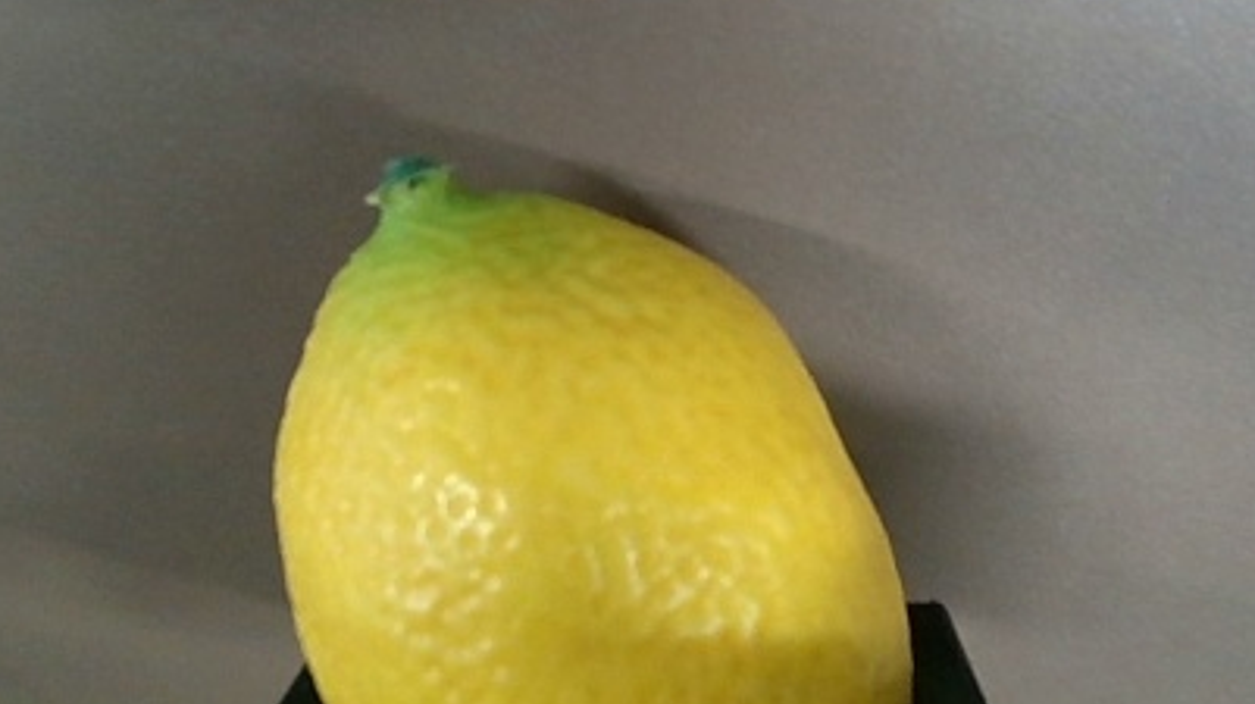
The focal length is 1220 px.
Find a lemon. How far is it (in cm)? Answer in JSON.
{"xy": [589, 561], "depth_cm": 10.6}
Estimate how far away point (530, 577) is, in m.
0.105
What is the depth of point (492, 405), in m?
0.109
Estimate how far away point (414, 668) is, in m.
0.108
